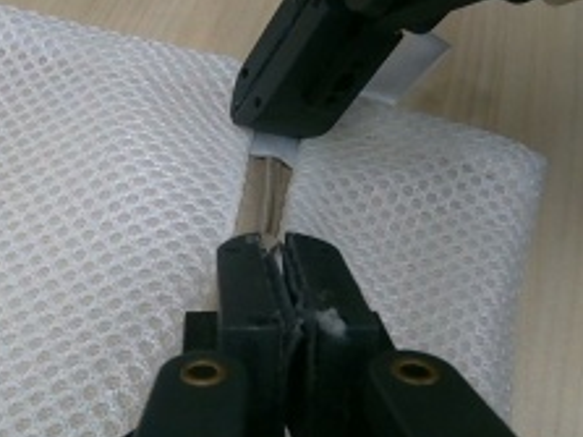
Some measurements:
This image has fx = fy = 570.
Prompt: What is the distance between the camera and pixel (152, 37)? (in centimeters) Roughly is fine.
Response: around 17 centimeters

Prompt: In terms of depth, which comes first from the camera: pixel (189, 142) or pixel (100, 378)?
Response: pixel (100, 378)

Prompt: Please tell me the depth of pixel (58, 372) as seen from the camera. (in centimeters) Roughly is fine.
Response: around 12 centimeters

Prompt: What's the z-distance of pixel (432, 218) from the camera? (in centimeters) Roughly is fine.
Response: around 15 centimeters

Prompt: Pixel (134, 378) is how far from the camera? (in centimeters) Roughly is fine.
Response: around 12 centimeters

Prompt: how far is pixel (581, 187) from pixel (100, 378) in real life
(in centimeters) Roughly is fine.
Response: around 15 centimeters

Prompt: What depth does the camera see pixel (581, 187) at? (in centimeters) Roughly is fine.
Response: around 18 centimeters

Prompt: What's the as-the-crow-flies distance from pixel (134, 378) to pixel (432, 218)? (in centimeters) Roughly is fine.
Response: around 8 centimeters

